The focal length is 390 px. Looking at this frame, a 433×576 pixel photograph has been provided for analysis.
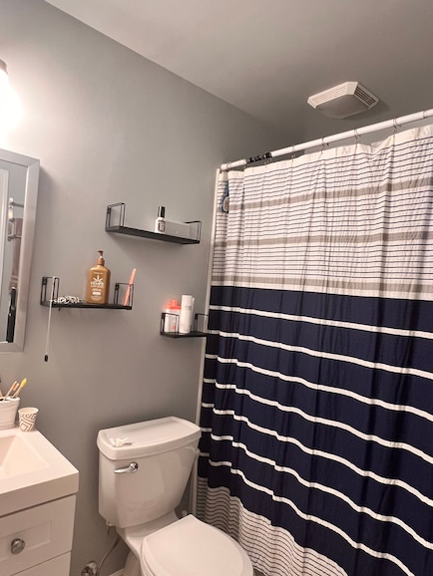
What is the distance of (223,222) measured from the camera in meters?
2.06

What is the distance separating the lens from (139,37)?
163 cm

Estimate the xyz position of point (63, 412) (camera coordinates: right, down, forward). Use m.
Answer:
(-0.64, 0.52, 1.60)

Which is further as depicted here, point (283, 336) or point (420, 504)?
point (283, 336)

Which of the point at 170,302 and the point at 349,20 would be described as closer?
the point at 349,20

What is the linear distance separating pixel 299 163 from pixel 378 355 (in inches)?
34.7

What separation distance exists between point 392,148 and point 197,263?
1040 millimetres

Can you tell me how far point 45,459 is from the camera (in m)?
1.18

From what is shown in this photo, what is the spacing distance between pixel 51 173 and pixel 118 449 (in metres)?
1.13

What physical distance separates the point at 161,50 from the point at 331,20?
0.72m

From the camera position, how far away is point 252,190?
6.30 ft

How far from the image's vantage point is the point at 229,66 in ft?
5.88

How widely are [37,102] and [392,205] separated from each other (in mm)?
1397

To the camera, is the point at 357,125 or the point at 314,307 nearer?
the point at 314,307

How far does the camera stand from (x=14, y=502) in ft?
3.27

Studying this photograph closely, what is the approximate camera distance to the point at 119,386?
177cm

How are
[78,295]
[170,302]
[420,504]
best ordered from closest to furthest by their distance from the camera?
1. [420,504]
2. [78,295]
3. [170,302]

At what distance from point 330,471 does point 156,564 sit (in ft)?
2.38

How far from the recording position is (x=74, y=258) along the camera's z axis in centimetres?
159

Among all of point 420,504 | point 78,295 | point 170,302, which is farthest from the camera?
point 170,302

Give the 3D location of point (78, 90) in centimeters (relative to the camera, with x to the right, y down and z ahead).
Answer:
(-57, -82, 158)

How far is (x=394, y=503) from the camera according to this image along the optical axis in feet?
4.44

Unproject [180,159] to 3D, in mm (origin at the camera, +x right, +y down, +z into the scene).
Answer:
(-185, -643, 1935)
